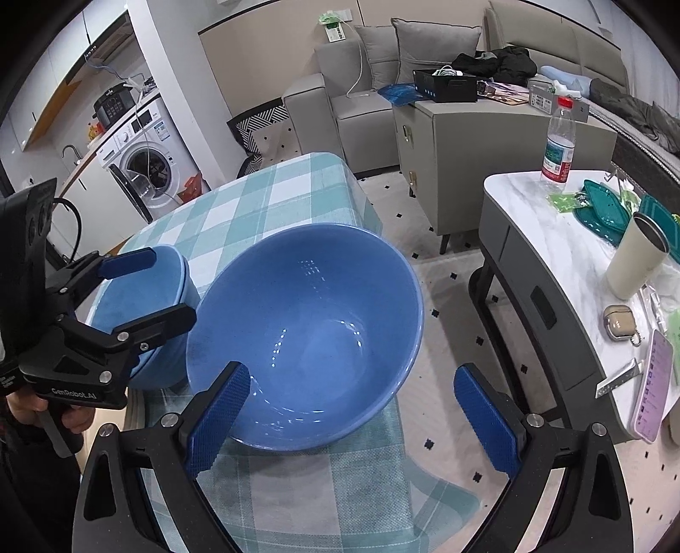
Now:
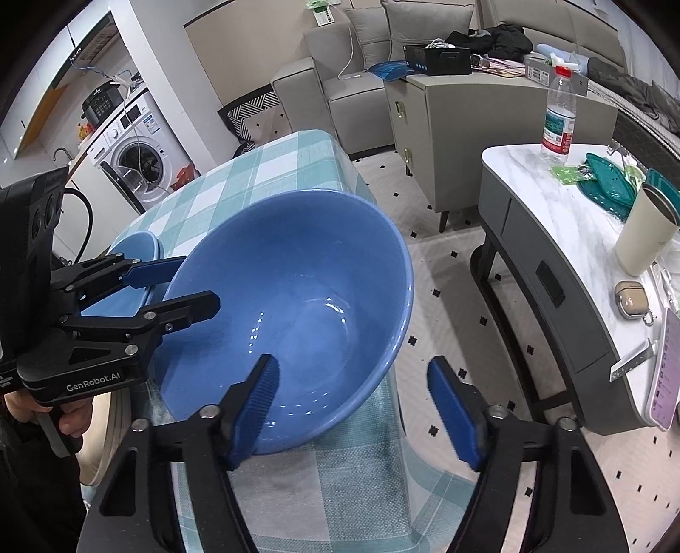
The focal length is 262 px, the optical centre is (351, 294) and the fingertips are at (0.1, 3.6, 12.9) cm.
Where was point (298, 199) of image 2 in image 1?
[315, 231]
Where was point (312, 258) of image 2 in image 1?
[327, 285]
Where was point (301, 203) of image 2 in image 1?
[317, 236]
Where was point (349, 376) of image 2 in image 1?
[363, 390]
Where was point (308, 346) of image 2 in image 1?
[324, 361]
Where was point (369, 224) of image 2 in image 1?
[382, 256]
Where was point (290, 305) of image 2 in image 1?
[310, 326]
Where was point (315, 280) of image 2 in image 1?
[329, 304]
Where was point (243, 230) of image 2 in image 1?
[263, 258]
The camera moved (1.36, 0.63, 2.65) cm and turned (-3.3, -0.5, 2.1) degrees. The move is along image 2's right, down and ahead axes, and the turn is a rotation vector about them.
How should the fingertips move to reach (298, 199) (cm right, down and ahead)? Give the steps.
Match in image 1: (315, 231)
Lens distortion: too large to triangulate
Depth ~ 16.5 cm
Right of the camera ~ -3.5 cm
Down from the camera ~ -6.4 cm
From the fingertips = (right, down, depth) - fingertips = (-3.5, -6.4, 16.5) - (0.1, 3.6, 12.9) = (-3.6, -10.0, 3.6) cm
Between the fingers? no
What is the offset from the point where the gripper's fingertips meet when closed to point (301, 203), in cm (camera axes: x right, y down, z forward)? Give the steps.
Match in image 1: (317, 236)
Lens distortion: too large to triangulate
Depth ~ 16.7 cm
Right of the camera ~ -3.4 cm
Down from the camera ~ -6.1 cm
From the fingertips = (right, down, depth) - fingertips = (-3.4, -6.1, 16.7) - (0.1, 3.6, 12.9) = (-3.5, -9.7, 3.8) cm
Between the fingers? no
